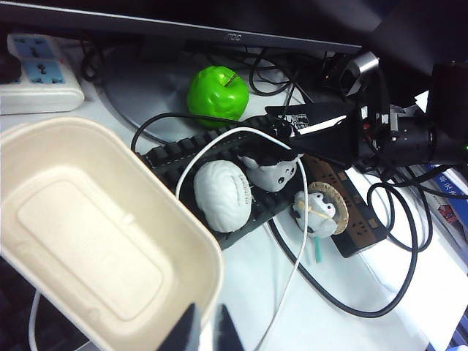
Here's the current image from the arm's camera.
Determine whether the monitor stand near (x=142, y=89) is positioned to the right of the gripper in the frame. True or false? false
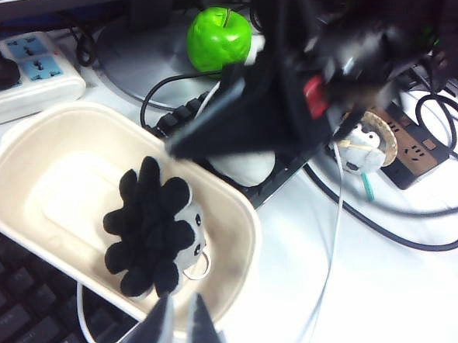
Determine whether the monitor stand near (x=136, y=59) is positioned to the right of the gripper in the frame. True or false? false
